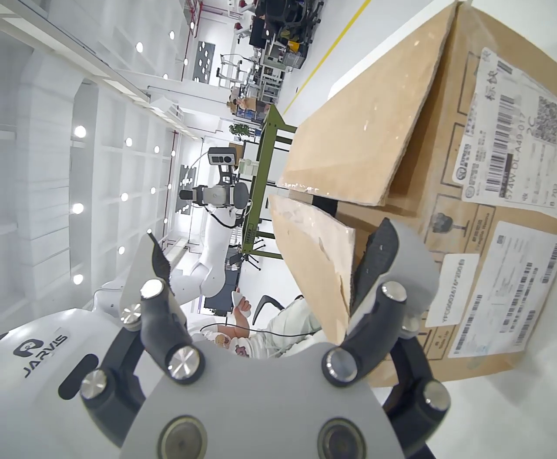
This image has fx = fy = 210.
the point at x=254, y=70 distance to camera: 4779 mm
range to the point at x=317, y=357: 58 mm
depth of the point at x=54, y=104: 3615 mm
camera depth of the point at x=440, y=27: 100 mm
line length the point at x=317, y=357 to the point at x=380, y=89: 178 mm
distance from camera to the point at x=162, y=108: 5671 mm
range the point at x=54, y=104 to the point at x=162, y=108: 2506 mm
